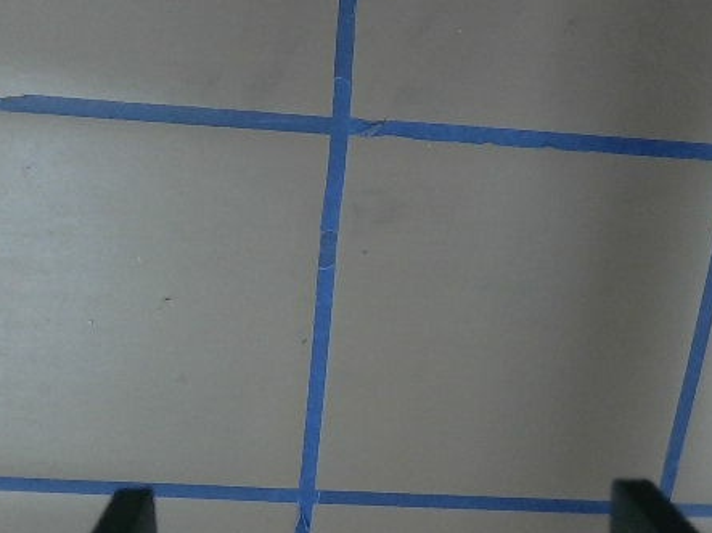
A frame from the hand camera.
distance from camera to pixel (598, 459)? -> 50.8 centimetres
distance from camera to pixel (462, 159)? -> 43.9 centimetres
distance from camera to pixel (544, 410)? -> 49.3 centimetres
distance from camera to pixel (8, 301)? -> 43.8 centimetres
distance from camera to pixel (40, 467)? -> 47.2 centimetres
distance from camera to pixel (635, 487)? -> 14.2 centimetres
